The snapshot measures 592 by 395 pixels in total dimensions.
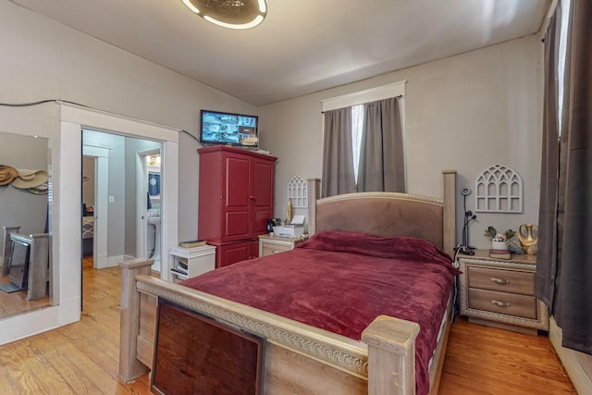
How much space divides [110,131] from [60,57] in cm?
73

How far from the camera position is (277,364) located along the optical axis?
1095 millimetres

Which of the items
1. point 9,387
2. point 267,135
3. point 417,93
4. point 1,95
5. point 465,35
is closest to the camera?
point 9,387

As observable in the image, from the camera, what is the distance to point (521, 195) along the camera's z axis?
261 cm

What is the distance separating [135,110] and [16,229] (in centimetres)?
157

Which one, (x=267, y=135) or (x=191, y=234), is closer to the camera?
(x=191, y=234)

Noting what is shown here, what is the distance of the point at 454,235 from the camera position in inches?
106

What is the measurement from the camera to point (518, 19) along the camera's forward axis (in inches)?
93.8

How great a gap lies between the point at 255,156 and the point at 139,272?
2.44m

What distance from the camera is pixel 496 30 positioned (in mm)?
2535

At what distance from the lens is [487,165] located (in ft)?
9.08

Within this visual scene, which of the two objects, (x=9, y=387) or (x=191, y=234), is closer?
(x=9, y=387)

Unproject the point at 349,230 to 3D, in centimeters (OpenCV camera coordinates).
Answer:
(63, 39, 319)

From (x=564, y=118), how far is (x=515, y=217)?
141 centimetres

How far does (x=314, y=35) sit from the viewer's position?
2.62 meters

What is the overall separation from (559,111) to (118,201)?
5905mm

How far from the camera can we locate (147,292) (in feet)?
5.44

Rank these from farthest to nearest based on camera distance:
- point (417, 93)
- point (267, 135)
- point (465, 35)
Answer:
point (267, 135) → point (417, 93) → point (465, 35)

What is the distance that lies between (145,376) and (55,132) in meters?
2.25

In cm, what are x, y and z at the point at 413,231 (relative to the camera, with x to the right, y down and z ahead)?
(124, 36, 284)

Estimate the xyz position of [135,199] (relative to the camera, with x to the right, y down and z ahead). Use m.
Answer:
(-2.78, 0.03, 4.69)

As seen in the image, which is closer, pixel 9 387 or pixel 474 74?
pixel 9 387

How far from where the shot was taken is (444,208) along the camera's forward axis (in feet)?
9.04
